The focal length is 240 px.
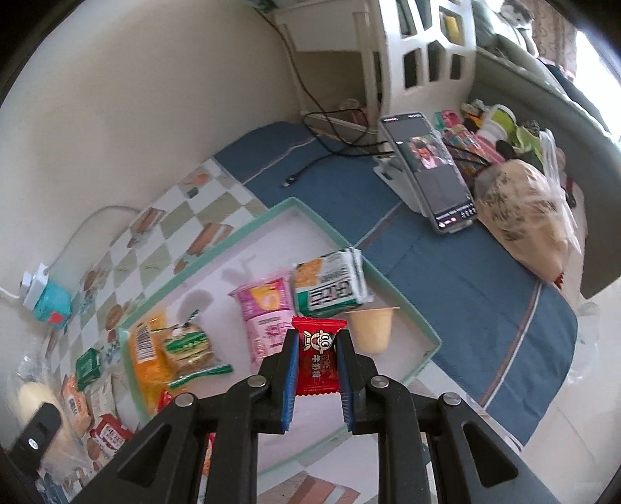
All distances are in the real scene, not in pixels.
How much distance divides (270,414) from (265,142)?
0.48 meters

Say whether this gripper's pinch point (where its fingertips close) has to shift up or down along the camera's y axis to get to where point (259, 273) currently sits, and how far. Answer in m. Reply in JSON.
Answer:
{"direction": "up", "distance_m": 0.036}

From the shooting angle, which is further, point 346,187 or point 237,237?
point 346,187

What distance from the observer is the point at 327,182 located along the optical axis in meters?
0.33

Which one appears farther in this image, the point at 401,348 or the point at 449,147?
the point at 449,147

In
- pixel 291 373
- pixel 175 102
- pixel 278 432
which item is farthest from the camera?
pixel 175 102

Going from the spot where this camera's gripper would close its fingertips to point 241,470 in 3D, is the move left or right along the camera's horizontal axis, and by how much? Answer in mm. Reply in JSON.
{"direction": "left", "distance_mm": 19}

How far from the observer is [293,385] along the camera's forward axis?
8.8 cm

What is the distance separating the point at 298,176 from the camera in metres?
0.35

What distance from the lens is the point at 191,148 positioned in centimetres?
40.4

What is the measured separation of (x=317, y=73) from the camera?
42.3 centimetres

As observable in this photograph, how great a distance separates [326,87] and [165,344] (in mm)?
628

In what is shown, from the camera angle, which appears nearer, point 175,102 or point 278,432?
point 278,432

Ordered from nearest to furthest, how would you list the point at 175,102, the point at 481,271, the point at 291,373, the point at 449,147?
the point at 291,373
the point at 481,271
the point at 449,147
the point at 175,102

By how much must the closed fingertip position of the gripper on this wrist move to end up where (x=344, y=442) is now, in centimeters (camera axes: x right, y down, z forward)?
(2.5, 11.2, 4.2)

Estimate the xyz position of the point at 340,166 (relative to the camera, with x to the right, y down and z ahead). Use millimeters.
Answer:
(40, -167, 345)

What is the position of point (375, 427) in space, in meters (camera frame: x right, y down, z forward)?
(0.020, 0.051, 0.065)

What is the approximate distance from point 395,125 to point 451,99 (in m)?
0.31

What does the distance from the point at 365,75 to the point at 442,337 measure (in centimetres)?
40.0

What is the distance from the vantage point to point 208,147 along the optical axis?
1.412 ft

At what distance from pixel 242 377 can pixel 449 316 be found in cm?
21.5

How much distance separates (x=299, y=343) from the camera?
0.385ft

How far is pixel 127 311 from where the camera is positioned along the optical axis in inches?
11.04

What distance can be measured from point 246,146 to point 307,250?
315mm

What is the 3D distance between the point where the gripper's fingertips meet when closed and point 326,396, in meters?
0.10

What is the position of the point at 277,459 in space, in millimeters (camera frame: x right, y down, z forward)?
(-34, 171, 168)

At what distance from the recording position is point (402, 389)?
73 mm
